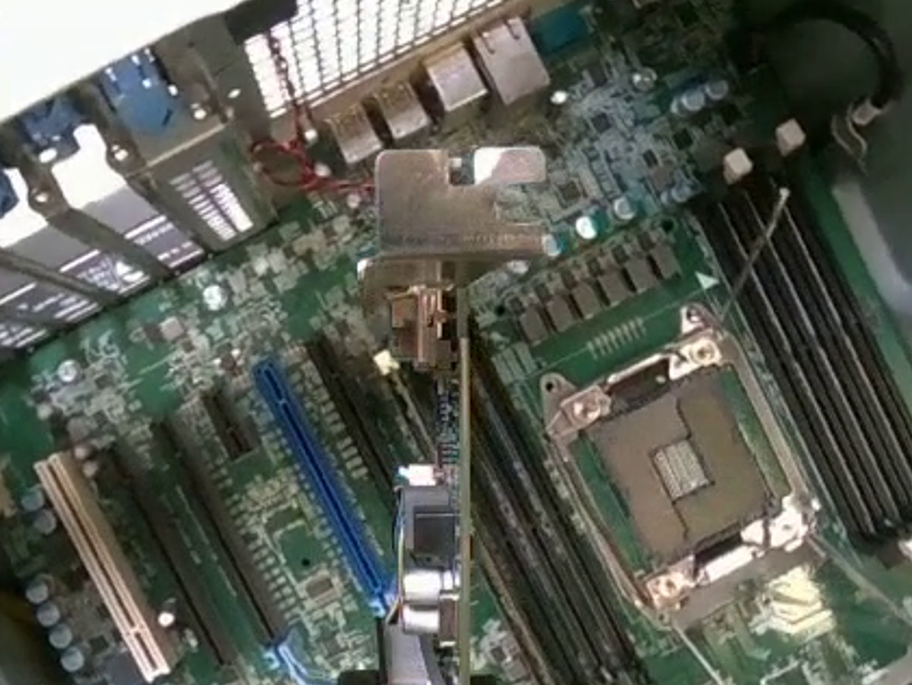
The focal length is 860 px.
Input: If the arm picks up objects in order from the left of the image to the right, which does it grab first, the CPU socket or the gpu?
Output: The gpu
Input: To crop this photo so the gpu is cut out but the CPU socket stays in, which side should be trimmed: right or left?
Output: Left
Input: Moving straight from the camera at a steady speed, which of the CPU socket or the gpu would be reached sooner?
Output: The gpu
